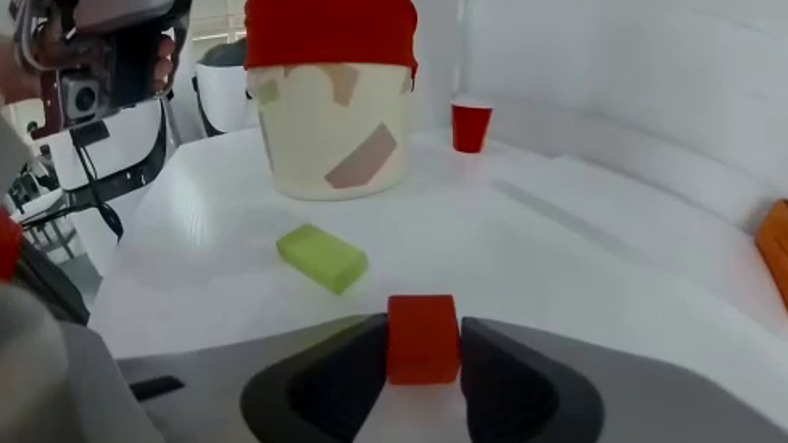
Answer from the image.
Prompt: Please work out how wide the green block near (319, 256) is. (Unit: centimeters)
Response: 3.3 cm.

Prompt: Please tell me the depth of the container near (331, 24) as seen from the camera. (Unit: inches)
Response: 6.5 in.

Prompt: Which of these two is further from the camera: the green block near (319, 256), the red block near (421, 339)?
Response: The green block.

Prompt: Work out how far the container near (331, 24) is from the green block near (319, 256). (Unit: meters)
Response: 0.178 m.

